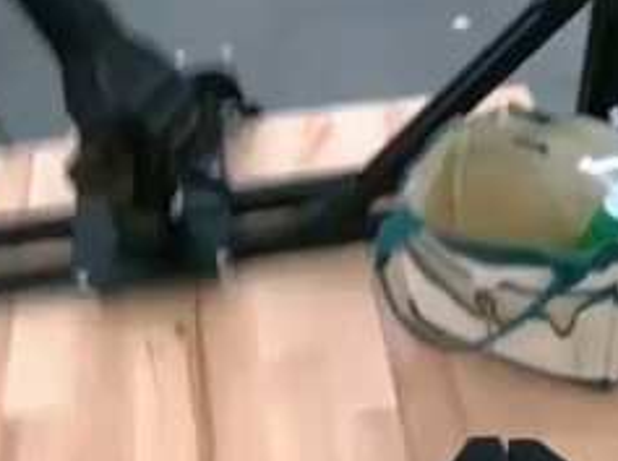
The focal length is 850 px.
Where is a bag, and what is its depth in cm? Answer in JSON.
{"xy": [496, 290], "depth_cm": 53.0}
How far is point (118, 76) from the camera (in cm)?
55.8
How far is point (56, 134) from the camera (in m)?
2.109
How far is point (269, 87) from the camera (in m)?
2.295
